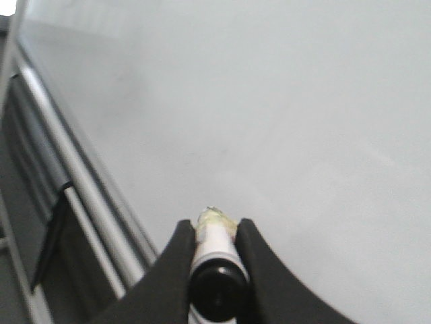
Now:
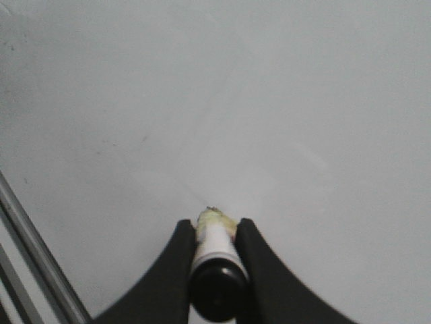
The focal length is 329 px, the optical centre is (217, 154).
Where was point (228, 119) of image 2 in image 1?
[290, 134]
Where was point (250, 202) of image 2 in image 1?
[311, 202]
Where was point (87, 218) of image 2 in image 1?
[180, 214]
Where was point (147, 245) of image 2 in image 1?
hidden
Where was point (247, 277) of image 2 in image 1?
on the gripper
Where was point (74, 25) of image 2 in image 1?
[164, 62]
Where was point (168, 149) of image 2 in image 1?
[241, 159]
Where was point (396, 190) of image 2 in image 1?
out of view
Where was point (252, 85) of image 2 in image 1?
[308, 106]
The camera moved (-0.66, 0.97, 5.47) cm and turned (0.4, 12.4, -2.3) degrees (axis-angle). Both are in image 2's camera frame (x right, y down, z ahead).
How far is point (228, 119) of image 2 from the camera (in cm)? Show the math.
Match in image 1: (290, 134)
Lens distortion: small
Corrected for the turn = (290, 134) rotated by (-0.4, -12.4, 2.3) degrees = (218, 138)
Disparity in y = 138 - 119 = 19 px
Pixels from centre = 138 - 154 = -16 px
Depth = (focal length * move down - pixels from centre * move ahead) / disparity = (329 * 0.97 - (-16) * 5.47) / 19 = (319.13 - (-87.52)) / 19 = 406.65 / 19 = 21.4 cm
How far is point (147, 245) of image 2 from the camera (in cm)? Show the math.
Match in image 1: hidden, so can't triangulate
Depth by eye ~ 25.2 cm
